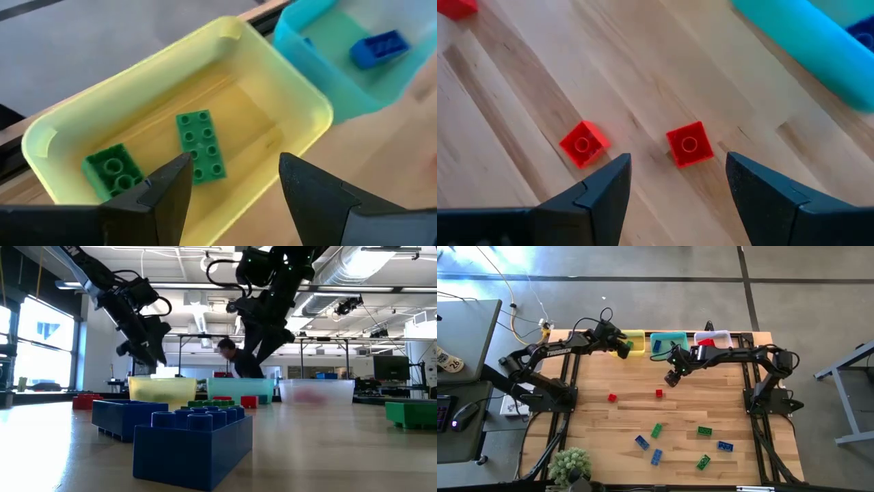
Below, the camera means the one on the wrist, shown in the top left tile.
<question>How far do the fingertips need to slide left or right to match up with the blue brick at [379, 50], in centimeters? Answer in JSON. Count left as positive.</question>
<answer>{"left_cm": -18.1}</answer>
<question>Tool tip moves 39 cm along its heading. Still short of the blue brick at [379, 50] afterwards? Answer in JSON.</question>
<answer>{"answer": false}</answer>
